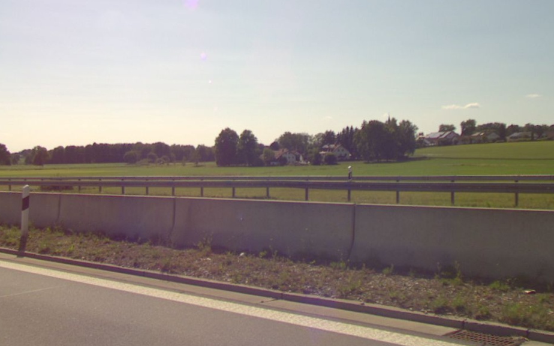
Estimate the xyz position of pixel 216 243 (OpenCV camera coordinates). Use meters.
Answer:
(-0.96, 1.08, 9.36)

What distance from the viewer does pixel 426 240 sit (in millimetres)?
7552

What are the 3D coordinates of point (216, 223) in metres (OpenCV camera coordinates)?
(-1.00, 0.80, 9.66)

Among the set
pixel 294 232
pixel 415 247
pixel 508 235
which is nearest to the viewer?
pixel 508 235

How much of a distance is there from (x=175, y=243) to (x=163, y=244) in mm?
208

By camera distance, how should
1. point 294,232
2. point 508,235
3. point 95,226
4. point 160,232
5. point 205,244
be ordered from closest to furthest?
1. point 508,235
2. point 294,232
3. point 205,244
4. point 160,232
5. point 95,226

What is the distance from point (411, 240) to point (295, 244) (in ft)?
5.65

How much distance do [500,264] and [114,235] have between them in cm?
675

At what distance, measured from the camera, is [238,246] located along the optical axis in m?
9.19

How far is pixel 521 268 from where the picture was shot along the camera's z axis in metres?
6.81

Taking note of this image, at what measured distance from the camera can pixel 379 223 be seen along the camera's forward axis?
26.1ft

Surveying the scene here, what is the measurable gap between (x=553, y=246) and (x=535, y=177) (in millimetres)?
12868

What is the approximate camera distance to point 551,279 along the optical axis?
21.7ft

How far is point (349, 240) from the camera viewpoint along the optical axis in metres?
8.20

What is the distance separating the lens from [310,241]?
8522mm

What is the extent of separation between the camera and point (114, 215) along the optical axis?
1122cm

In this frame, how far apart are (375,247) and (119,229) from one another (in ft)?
17.1

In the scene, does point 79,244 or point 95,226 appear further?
point 95,226

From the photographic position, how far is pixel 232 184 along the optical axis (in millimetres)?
26263

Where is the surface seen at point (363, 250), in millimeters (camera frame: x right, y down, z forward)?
(1118, 982, 8010)

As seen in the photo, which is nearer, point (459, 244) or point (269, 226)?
point (459, 244)

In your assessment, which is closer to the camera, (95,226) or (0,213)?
(95,226)

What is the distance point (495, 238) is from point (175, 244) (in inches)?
200
